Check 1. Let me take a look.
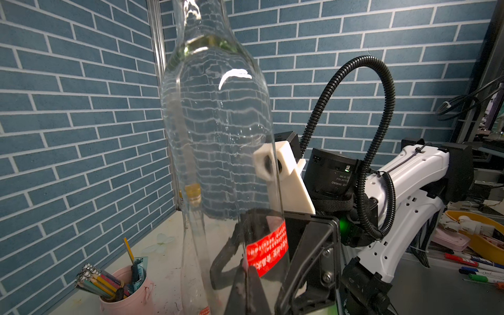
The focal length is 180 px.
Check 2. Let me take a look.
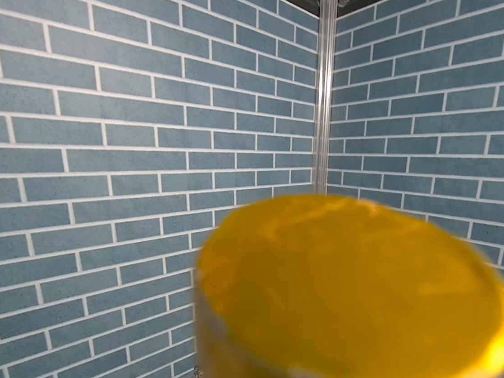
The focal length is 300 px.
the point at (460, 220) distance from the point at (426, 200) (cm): 8
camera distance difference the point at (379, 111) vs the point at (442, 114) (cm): 11
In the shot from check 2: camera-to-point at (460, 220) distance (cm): 63
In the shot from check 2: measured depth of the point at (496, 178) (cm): 58
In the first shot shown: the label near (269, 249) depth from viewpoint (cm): 11
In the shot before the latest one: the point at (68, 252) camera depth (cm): 51
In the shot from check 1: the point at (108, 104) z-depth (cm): 57
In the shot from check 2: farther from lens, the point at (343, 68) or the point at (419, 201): point at (343, 68)
